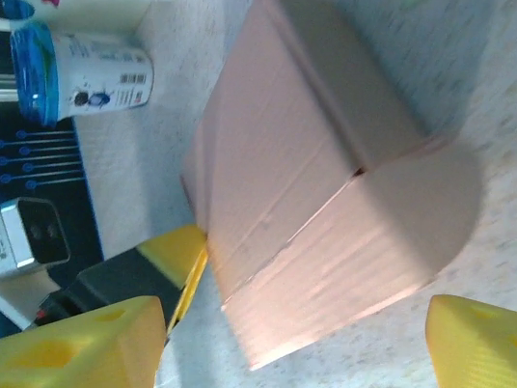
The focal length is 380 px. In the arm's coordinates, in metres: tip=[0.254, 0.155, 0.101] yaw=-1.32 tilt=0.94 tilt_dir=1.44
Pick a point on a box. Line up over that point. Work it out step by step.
Box: pixel (307, 180)
Going straight down, the gripper lands at: (400, 271)
Gap right in the picture ≈ -0.041 m
Gap up in the picture ≈ 0.024 m
Picture right, in the arm's axes = (cos(yaw), sin(yaw)) = (cos(-1.32), sin(-1.32)) = (0.248, -0.969)
Picture up, in the arm's axes = (-sin(yaw), cos(yaw)) = (0.969, 0.248)
Move = gap right × picture right + gap up × picture up = -0.041 × (0.248, -0.969) + 0.024 × (0.969, 0.248) = (0.013, 0.046) m
New position = tip + move = (0.254, 0.155) + (0.013, 0.046) = (0.267, 0.201) m
Distance to move = √(0.013² + 0.046²) = 0.048 m
Lined up already (within 0.02 m)? 0.048 ≥ 0.02, so no
